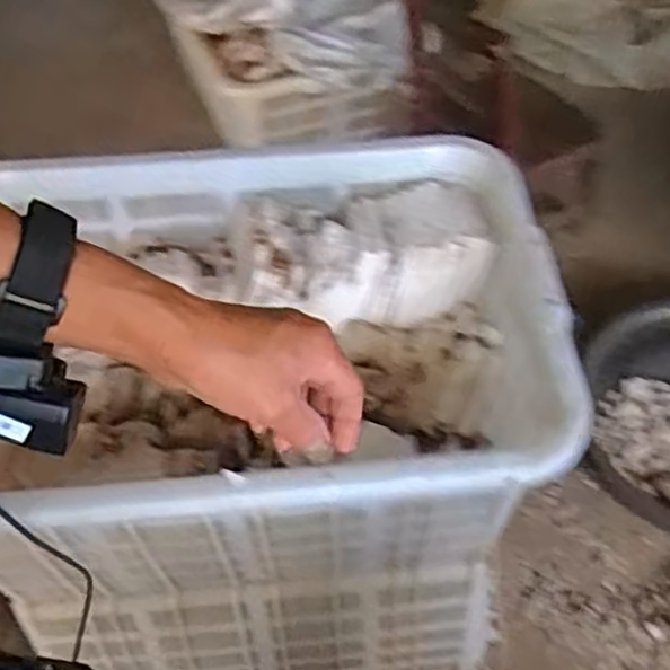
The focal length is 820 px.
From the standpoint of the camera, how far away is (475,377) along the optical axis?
2.834 ft

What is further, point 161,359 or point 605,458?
point 605,458

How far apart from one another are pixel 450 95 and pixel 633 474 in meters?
0.700

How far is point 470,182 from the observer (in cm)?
92.0

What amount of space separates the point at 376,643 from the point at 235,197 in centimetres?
55.7

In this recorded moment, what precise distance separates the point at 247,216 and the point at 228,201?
0.046 meters

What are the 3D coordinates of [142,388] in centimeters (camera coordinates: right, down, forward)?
(-20.3, 5.8, 88.5)

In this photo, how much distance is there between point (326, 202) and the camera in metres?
0.956

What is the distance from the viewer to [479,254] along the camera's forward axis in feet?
2.890

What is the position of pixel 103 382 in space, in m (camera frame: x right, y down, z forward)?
(-0.243, 0.052, 0.884)

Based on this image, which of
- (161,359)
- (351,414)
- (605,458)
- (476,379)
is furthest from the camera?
(605,458)

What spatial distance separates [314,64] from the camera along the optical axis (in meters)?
1.469

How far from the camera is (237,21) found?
149.1cm

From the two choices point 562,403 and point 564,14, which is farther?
point 564,14

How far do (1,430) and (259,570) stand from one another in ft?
1.786

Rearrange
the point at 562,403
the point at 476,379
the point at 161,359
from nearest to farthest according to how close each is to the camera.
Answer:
the point at 161,359 < the point at 562,403 < the point at 476,379

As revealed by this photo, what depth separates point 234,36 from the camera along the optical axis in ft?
4.937

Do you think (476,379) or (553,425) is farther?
(476,379)

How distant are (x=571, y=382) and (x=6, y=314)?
491 millimetres

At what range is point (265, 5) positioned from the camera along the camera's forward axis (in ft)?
4.695

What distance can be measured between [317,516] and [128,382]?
0.277m

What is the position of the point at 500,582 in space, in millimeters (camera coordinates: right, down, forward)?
(243, 364, 1175)

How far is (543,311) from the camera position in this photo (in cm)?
76.9
